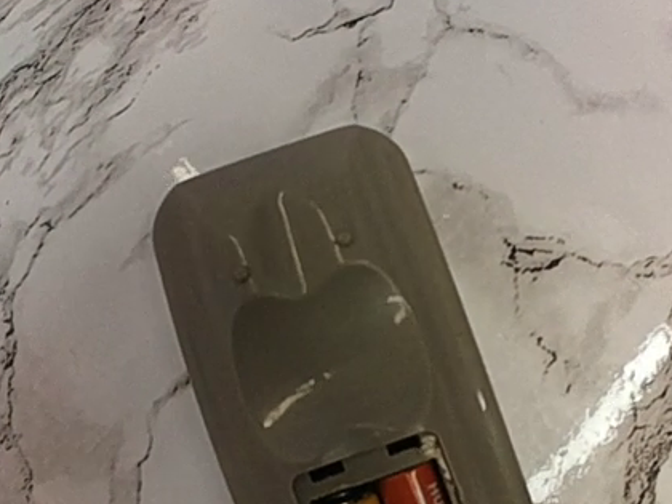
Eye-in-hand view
- Which is the far one, the remote control @ (336, 344) or the surface at (482, 271)?
- The surface at (482, 271) is the farther one.
- how far between the remote control @ (336, 344) and the surface at (367, 476)
- About 0.021 m apart.
- Would the surface at (344, 293) be more than 0.048 m from the camera in this shot?
- Yes.
